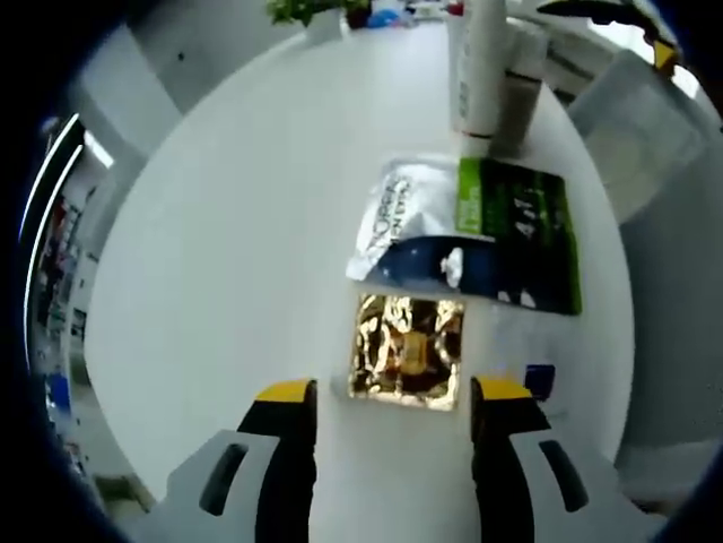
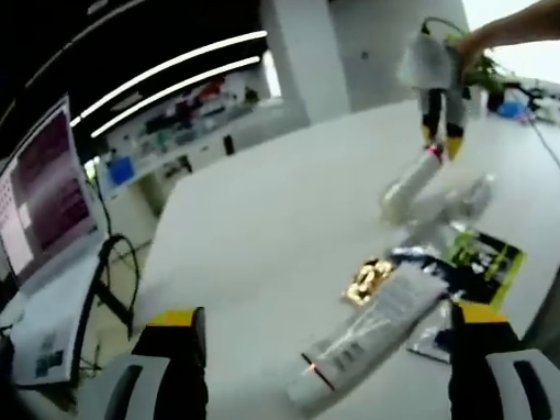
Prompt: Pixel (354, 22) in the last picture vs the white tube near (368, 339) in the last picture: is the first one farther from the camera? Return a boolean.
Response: true

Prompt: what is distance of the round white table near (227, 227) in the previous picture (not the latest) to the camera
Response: 195 mm

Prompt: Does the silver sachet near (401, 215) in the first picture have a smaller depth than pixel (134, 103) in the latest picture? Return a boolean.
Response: true

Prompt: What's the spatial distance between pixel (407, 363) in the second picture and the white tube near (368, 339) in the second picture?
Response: 46 mm

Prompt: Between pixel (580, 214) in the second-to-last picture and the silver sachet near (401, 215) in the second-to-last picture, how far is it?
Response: 148 mm

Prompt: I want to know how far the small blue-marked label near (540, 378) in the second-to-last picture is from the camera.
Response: 112 mm

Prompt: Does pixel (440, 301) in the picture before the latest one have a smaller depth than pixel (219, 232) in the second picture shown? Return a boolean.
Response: true

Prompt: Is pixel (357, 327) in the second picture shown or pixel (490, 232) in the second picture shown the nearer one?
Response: pixel (357, 327) in the second picture shown

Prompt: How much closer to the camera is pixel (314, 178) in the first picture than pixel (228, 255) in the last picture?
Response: 193 mm

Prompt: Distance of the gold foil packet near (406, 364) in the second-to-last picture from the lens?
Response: 129 mm

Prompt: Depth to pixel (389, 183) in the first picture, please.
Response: 174 mm

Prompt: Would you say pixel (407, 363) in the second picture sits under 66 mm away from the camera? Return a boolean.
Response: false

